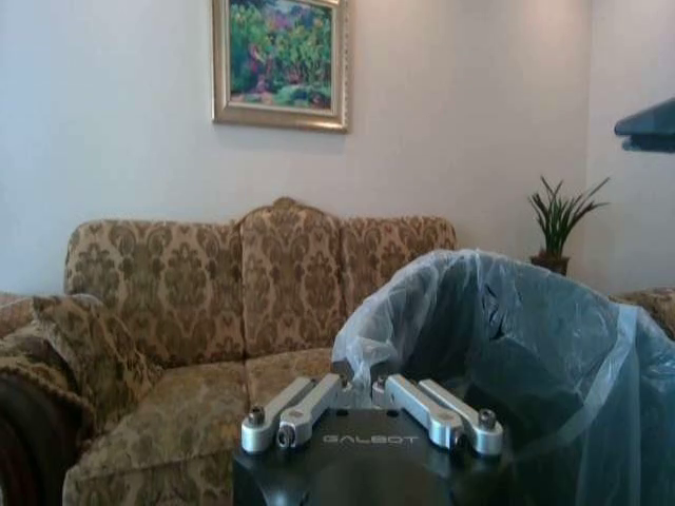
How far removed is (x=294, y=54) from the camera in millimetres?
2029

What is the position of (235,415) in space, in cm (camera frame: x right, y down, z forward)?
(-35.5, 41.2, 116.7)

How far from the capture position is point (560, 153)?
110.78 inches

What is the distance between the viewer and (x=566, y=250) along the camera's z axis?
2934 millimetres

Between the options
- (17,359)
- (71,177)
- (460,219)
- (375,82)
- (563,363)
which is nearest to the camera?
(563,363)

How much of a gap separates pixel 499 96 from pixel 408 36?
822 millimetres

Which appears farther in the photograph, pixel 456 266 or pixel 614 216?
pixel 614 216

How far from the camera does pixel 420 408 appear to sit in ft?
0.524

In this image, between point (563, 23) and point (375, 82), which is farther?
point (563, 23)

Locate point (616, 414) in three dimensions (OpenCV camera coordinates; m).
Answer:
(0.188, 0.081, 0.229)

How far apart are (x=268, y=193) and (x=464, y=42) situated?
5.358 feet

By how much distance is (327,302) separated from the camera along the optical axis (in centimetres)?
182.1

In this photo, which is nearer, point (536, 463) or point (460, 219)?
point (536, 463)

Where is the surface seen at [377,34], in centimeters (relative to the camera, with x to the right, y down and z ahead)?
(24.4, -107.8, 221.4)

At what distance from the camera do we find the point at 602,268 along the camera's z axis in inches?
113.67

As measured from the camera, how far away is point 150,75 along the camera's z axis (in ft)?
5.911

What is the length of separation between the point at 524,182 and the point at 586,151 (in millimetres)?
762

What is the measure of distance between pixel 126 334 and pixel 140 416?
0.298 m

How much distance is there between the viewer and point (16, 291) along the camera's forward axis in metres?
1.656

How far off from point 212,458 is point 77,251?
0.983 metres

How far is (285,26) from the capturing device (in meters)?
1.997

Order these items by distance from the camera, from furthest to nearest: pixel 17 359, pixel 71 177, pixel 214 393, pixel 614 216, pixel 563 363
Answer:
pixel 614 216 → pixel 71 177 → pixel 214 393 → pixel 17 359 → pixel 563 363

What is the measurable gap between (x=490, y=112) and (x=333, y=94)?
1250 mm
